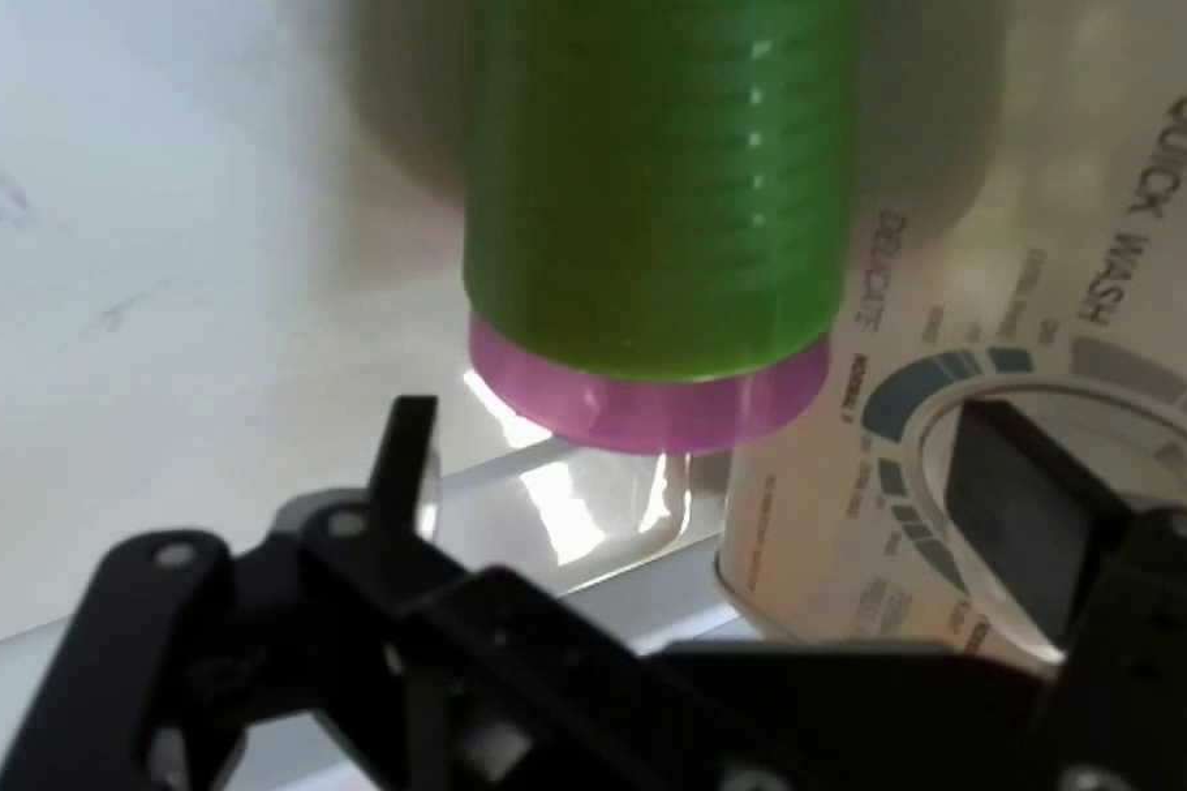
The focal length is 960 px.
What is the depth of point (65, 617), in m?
0.261
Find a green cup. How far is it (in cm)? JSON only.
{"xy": [662, 140], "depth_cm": 14.9}
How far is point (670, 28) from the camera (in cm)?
14.2
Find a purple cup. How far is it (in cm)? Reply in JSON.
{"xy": [648, 407], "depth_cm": 17.3}
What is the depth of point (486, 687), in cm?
8.4
